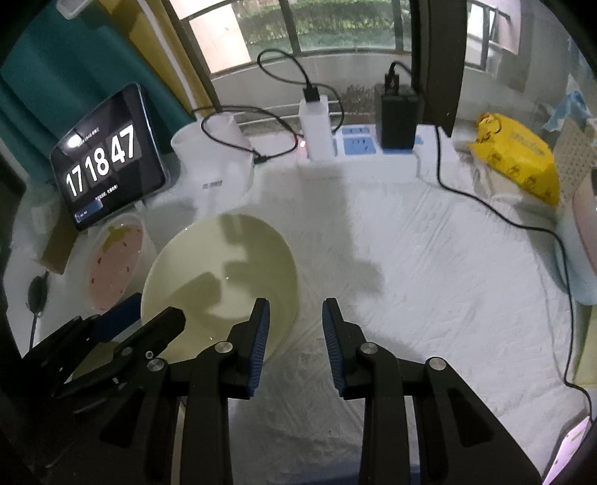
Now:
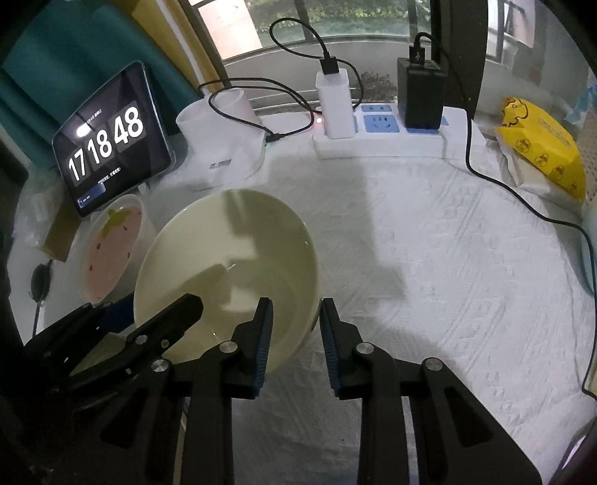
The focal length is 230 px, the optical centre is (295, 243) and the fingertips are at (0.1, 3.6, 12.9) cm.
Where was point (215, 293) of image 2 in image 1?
[209, 304]
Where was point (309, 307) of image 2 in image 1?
[294, 315]
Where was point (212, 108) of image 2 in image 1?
[205, 133]
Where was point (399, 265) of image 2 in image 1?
[375, 276]
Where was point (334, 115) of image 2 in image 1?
[315, 140]
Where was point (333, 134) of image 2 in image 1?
[315, 158]
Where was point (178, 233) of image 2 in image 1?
[179, 250]
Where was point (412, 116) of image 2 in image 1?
[387, 138]
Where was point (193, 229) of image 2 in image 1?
[192, 246]
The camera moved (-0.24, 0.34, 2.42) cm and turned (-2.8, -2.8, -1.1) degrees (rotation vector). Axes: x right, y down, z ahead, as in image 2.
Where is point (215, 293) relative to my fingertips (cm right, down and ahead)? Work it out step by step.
Same point in image 1: (209, 304)
Lens distortion: small
With the camera's turn undone = (209, 304) rotated by (2.8, 2.8, 1.1) degrees = (221, 290)
Shift in x = 221 - 215 = 6 px, too small to triangulate
Depth: about 17.1 cm
Right of the camera: about -6.3 cm
Down from the camera: about 4.0 cm
From the fingertips = (right, down, depth) - fingertips = (-6.3, 4.0, 17.1) - (0.1, 3.6, 12.9) = (-6.4, 0.4, 4.2) cm
Is that point where the fingertips would close? no
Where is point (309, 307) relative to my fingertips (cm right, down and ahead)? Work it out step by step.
Same point in image 1: (294, 315)
Lens distortion: small
With the camera's turn undone = (294, 315) rotated by (2.8, 2.8, 1.1) degrees = (304, 303)
Shift in x = 304 - 309 = -5 px, too small to triangulate
Depth: about 11.8 cm
Right of the camera = (x - centre x) * depth / focal length = (309 - 295) * 11.8 / 230 = 0.7 cm
Down from the camera = (y - centre y) * depth / focal length = (307 - 243) * 11.8 / 230 = 3.3 cm
From the fingertips = (right, down, depth) - fingertips = (0.7, 3.3, 11.8) - (0.1, 3.6, 12.9) = (0.6, -0.3, -1.1) cm
Is that point where the fingertips would close? yes
